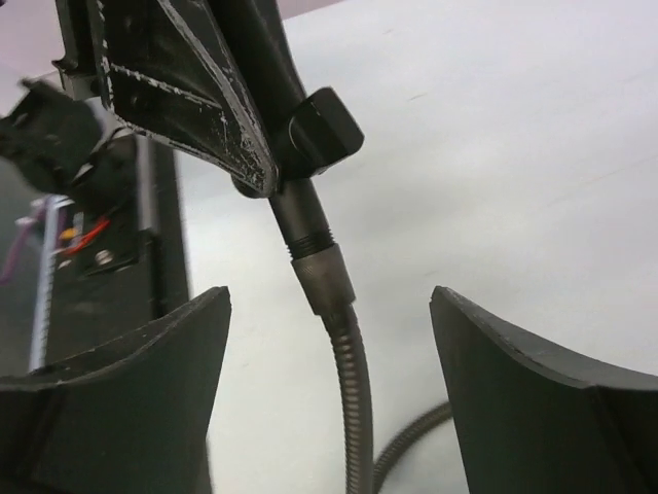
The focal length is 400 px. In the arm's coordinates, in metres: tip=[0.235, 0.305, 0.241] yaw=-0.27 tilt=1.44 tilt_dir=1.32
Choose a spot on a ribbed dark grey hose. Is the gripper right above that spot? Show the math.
Ribbed dark grey hose: pixel (341, 324)
Spot straight below the gripper: (340, 325)
Gap right in the picture ≈ 0.001 m
Gap up in the picture ≈ 0.000 m
Picture right, in the arm's axes = (cos(yaw), sin(yaw)) = (cos(-0.27), sin(-0.27)) = (0.964, -0.267)
Picture up, in the arm's axes = (-sin(yaw), cos(yaw)) = (0.267, 0.964)
Move = gap right * picture right + gap up * picture up = 0.001 * (0.964, -0.267) + 0.000 * (0.267, 0.964) = (0.001, 0.000) m
New position = tip + move = (0.235, 0.305) + (0.001, 0.000) = (0.236, 0.305) m
Distance to move = sqrt(0.001^2 + 0.000^2) = 0.001 m
Lined up (within 0.02 m)? 0.001 < 0.02, so yes
